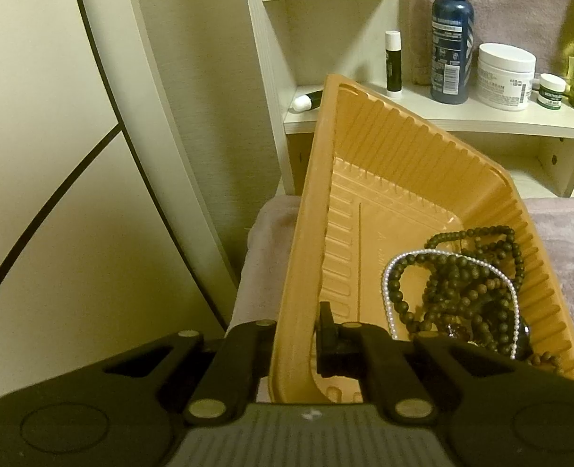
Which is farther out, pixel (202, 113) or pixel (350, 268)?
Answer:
I think pixel (202, 113).
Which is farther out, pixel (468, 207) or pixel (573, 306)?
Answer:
I think pixel (468, 207).
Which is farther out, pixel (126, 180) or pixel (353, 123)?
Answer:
I think pixel (126, 180).
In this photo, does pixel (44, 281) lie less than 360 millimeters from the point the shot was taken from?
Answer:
Yes.
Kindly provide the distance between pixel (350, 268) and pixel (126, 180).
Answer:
Straight line: 309 millimeters.
